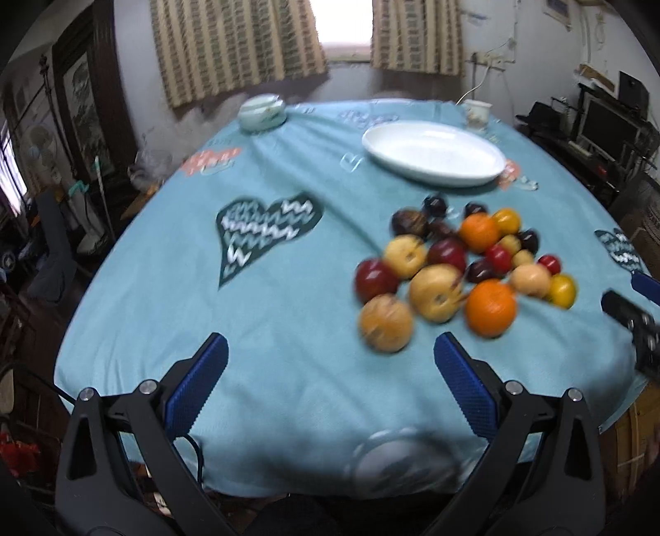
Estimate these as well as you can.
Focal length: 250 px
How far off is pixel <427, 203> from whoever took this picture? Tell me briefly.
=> The camera is separated from pixel <427, 203> by 0.286 meters.
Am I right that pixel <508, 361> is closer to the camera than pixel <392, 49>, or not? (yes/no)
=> yes
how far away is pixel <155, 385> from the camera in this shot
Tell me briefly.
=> The distance from the camera to pixel <155, 385> is 0.063 meters.
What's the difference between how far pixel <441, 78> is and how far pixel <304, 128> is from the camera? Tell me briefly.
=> Pixel <441, 78> is more remote from the camera than pixel <304, 128> by 0.396 meters.
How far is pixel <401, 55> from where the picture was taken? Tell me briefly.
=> From the viewpoint of this photo, pixel <401, 55> is 0.819 meters away.
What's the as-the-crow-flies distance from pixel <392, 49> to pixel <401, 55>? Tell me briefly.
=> Taking depth into account, pixel <392, 49> and pixel <401, 55> are 0.052 meters apart.
